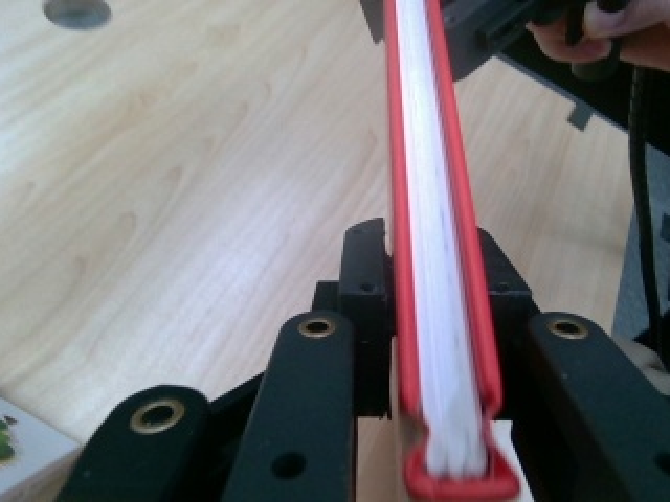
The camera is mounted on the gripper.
Who's farther from the camera here, the book at x=442, y=210 or the point at x=135, y=70?
A. the book at x=442, y=210 B. the point at x=135, y=70
B. the point at x=135, y=70
Camera distance of the point at x=442, y=473?
A. 0.061 meters B. 0.102 meters C. 0.173 meters D. 0.292 meters
A. 0.061 meters
Are the camera and the point at x=55, y=411 less than 0.45 meters apart?
A. No B. Yes
B. Yes
Check the photo: how much farther is the point at x=193, y=38 than the point at x=51, y=116?
A. 0.069 meters B. 0.035 meters
A. 0.069 meters
Camera-to-point at x=589, y=143 range?
A. 0.460 meters B. 0.196 meters C. 0.300 meters D. 0.706 meters
A. 0.460 meters
So how far away from us is the point at x=365, y=34 in this picture?
A. 0.237 meters B. 0.464 meters
B. 0.464 meters
Measure the point at x=135, y=70 to the point at x=589, y=143, straight line.
A. 0.231 meters B. 0.439 meters
B. 0.439 meters
